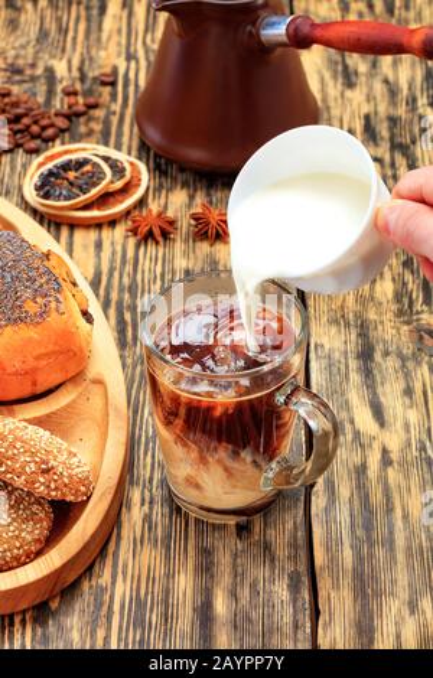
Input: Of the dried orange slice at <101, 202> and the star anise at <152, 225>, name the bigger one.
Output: the dried orange slice
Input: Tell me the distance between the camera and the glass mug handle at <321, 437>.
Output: 76.3 cm
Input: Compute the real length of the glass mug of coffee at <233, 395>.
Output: 11.4 cm
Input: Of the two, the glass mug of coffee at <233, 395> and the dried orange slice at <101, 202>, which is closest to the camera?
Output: the glass mug of coffee
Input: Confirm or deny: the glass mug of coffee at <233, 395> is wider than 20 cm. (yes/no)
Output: no
